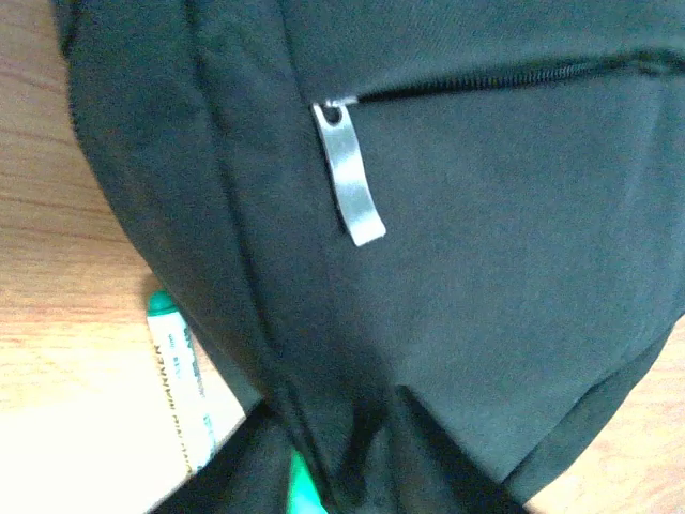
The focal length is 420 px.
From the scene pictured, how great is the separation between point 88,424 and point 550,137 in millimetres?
232

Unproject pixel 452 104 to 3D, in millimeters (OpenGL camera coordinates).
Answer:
(49, 66, -179)

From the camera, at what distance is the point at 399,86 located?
0.544 feet

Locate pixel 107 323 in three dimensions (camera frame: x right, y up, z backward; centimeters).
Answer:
(-7.6, -2.1, -13.6)

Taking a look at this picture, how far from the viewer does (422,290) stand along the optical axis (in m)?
0.173

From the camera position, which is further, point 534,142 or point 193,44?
point 534,142

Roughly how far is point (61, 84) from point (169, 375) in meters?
0.097

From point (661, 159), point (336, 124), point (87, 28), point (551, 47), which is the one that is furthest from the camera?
point (661, 159)

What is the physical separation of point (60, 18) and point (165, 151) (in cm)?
4.8

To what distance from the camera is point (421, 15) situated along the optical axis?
164 mm

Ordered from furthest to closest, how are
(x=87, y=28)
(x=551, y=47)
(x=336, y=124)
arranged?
(x=551, y=47) → (x=336, y=124) → (x=87, y=28)

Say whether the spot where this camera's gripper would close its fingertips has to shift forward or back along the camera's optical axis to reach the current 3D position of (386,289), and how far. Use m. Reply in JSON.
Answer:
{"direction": "forward", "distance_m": 0.069}

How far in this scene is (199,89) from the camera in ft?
0.422

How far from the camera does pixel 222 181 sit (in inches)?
4.85

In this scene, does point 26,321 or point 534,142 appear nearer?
point 26,321

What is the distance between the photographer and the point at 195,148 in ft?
0.405

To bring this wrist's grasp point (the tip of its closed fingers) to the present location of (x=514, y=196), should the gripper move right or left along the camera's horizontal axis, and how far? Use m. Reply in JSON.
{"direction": "right", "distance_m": 0.083}

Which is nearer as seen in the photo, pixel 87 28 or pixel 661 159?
pixel 87 28

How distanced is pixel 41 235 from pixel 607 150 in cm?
26.6

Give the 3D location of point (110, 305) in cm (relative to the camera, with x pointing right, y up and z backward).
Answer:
(-7.5, -1.5, -13.6)

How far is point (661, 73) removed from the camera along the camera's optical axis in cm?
24.4

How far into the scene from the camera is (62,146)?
127 mm

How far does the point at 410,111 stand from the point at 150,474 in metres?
0.167

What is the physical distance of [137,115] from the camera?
12.1cm

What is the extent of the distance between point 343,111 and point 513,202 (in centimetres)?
9.7

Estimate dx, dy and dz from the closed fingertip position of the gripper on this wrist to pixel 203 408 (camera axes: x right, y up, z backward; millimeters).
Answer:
(-48, -18, -50)

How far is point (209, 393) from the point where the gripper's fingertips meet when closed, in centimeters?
7.8
